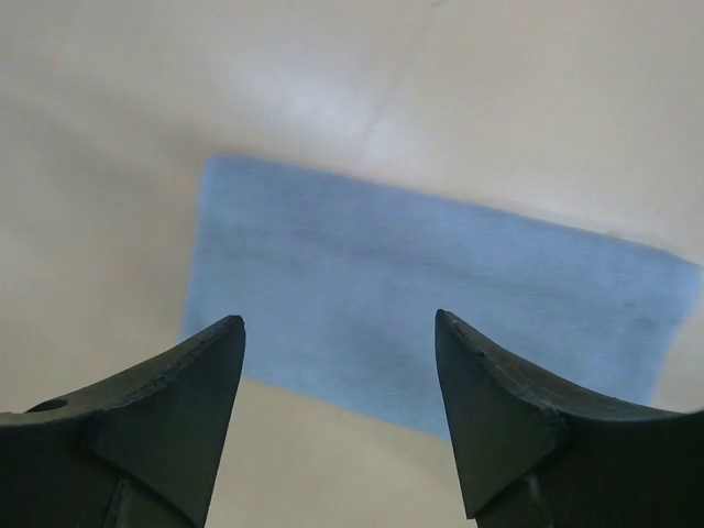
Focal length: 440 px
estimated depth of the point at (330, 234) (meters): 0.247
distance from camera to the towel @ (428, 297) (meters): 0.241
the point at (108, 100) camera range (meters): 0.268
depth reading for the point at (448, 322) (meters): 0.133
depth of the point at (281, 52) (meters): 0.243
